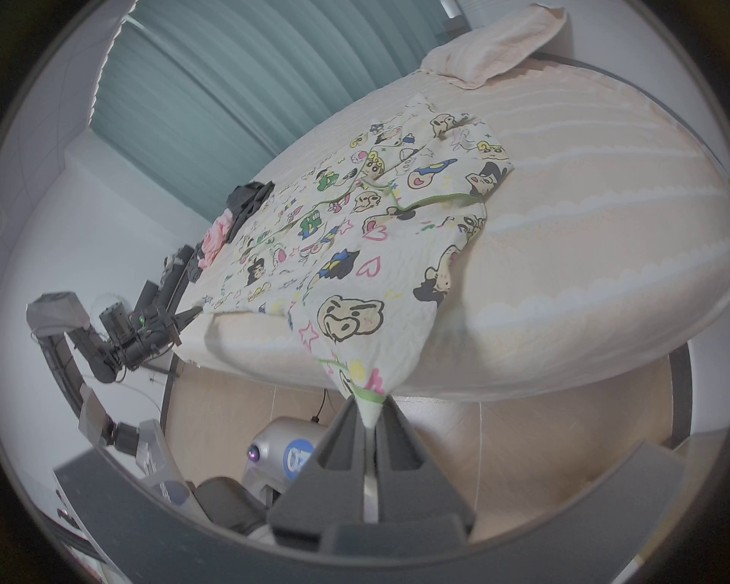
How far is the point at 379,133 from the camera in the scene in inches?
14.00

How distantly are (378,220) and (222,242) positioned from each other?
2.588ft

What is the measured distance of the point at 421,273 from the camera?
0.402ft

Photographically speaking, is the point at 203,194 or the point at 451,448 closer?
the point at 451,448

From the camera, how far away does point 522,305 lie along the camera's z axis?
11.4cm

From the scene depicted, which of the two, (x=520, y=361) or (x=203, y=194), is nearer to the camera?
(x=520, y=361)

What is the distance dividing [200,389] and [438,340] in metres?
1.94

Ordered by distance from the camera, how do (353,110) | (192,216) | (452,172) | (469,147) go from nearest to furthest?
(452,172), (469,147), (353,110), (192,216)

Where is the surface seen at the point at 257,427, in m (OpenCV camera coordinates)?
(-0.511, 0.644, 0.753)

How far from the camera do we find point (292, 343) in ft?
0.72

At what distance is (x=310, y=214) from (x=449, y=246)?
0.26m

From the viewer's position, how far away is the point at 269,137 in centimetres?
131.5

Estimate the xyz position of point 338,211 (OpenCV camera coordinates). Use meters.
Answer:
(-0.038, -0.120, 0.280)

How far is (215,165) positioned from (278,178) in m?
1.61

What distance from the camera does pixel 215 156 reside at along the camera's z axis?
54.59 inches

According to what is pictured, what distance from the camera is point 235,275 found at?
0.39 m

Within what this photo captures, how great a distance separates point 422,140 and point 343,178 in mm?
150

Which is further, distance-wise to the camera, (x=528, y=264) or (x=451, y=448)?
(x=451, y=448)

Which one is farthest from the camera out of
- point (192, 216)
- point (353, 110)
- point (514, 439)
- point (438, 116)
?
point (192, 216)

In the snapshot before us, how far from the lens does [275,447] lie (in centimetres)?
34.7

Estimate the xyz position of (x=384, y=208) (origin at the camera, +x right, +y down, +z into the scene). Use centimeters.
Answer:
(2.2, -9.3, 20.8)

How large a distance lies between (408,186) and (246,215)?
69.7 centimetres

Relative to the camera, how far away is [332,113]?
3.852ft
